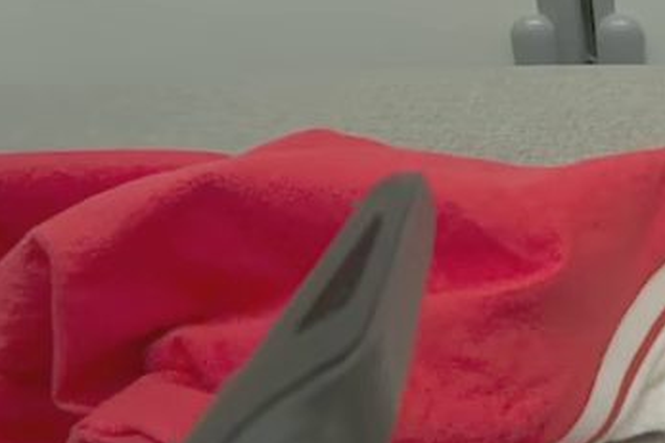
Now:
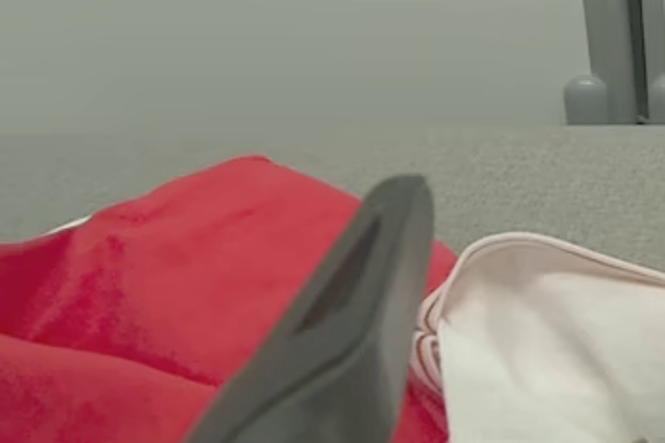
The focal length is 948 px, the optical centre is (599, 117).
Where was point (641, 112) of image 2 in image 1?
[589, 49]
